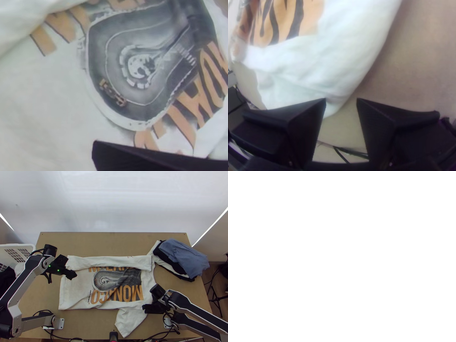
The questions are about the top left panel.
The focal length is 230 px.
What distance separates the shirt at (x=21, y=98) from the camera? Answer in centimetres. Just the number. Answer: 20.4
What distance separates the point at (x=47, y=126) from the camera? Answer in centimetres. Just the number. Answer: 21.5
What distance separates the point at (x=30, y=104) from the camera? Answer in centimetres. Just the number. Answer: 20.8
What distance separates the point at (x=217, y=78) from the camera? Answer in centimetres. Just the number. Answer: 39.6
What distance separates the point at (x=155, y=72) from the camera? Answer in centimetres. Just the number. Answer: 31.3
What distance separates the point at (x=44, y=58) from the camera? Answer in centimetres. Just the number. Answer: 22.4
